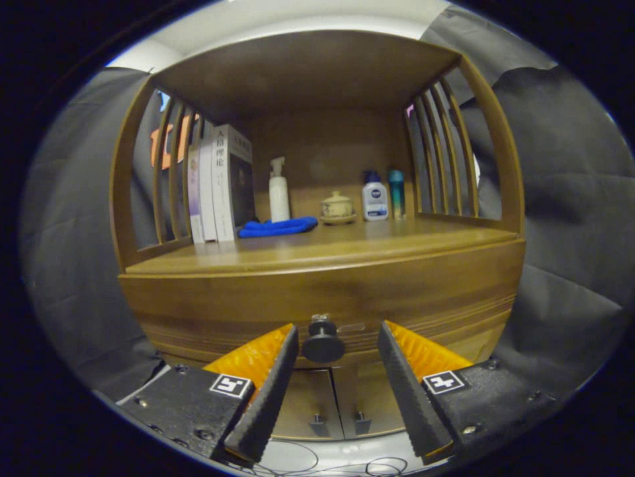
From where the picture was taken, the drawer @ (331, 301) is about 18.4 cm away.
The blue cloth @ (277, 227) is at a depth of 42.7 cm.
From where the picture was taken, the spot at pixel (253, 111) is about 46.0 cm away.
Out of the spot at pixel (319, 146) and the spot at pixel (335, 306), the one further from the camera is the spot at pixel (319, 146).
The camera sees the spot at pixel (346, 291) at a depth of 18.3 cm.
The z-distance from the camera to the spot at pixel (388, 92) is 38.3 cm.
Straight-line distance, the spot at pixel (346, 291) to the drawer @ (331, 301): 1.7 cm.
